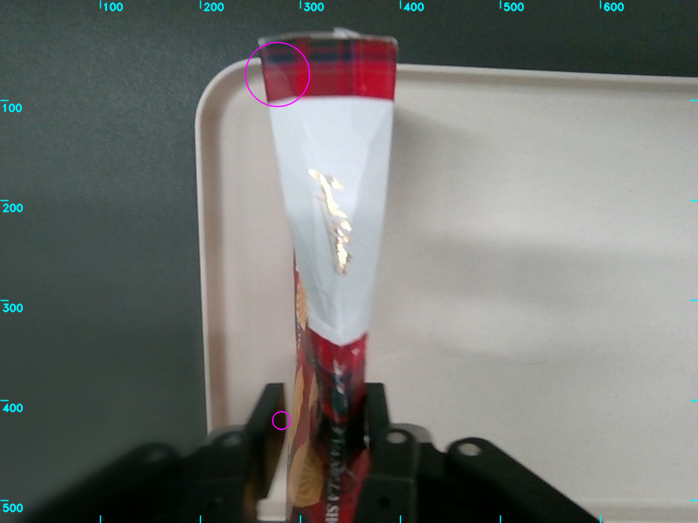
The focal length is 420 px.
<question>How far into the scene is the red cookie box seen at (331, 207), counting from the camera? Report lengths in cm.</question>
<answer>Relative to the camera, the red cookie box seen at (331, 207) sits at a depth of 12.0 cm.</answer>
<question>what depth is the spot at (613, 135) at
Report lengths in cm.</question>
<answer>Seen from the camera, the spot at (613, 135) lies at a depth of 23.1 cm.</answer>
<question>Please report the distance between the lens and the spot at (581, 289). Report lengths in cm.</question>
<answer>The distance from the camera to the spot at (581, 289) is 24.8 cm.</answer>
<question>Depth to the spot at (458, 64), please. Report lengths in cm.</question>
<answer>From the viewpoint of this photo, the spot at (458, 64) is 22.3 cm away.</answer>
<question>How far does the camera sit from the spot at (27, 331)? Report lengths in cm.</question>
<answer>The distance from the camera to the spot at (27, 331) is 24.5 cm.</answer>
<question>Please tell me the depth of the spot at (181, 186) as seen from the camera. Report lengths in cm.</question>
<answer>The distance from the camera to the spot at (181, 186) is 23.2 cm.</answer>
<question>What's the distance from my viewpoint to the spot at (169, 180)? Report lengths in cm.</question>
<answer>The estimated depth of the spot at (169, 180) from the camera is 23.1 cm.</answer>
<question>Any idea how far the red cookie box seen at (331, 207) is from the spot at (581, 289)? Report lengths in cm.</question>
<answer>Straight-line distance, the red cookie box seen at (331, 207) to the spot at (581, 289): 19.3 cm.</answer>
